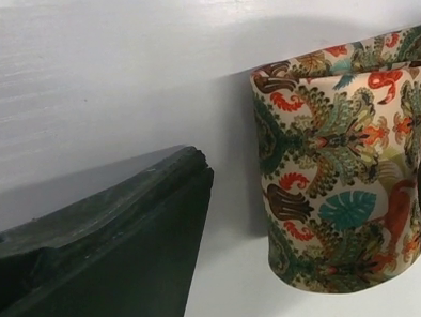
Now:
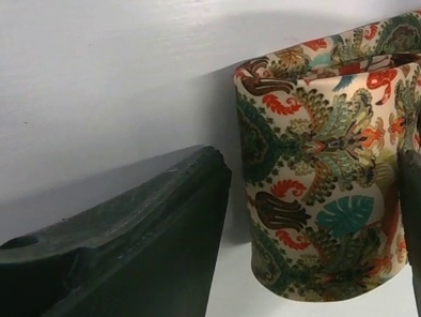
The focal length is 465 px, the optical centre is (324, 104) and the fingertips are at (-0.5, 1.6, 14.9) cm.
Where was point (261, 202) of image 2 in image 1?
[271, 194]
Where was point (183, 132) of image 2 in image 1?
[204, 126]
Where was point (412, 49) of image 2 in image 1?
out of view
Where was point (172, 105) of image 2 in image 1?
[195, 102]
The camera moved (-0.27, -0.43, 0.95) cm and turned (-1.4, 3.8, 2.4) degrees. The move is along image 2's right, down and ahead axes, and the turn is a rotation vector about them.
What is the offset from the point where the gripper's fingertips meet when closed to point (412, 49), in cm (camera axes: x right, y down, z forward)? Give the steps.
Match in image 1: out of view, so can't triangulate
Estimated depth ≈ 22.8 cm
Right of the camera = (x − centre x) × depth ÷ focal length = (412 − 324) × 22.8 ÷ 465 = 4.3 cm
Down from the camera = (y − centre y) × depth ÷ focal length = (49 − 104) × 22.8 ÷ 465 = -2.7 cm
Offset = (right, down, depth) − fingertips = (4.3, -2.7, 22.8) − (-0.5, 1.6, 14.9) = (4.8, -4.3, 7.9) cm
Is that point where the fingertips would close? no
